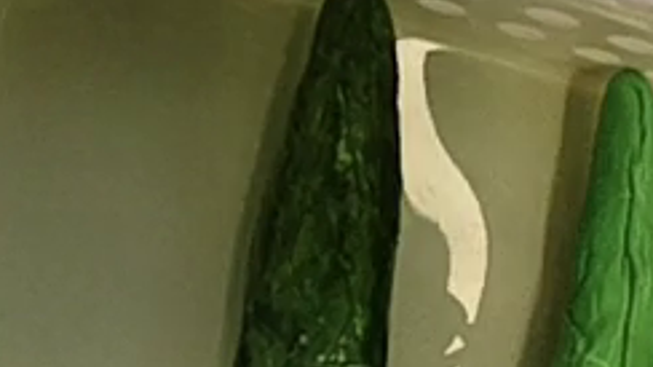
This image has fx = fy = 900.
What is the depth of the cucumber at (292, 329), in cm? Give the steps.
Actual size ≈ 2.4 cm
Endpoints: (242, 327), (386, 334)
Size in pixels = sqrt((386 - 242)^2 + (334 - 327)^2) = 144 px
Distance from the camera = focal length * actual size / size in pixels = 900 * 2.4 / 144 = 15.0 cm
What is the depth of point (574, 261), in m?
0.158
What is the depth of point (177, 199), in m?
0.170
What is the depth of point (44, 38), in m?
0.172
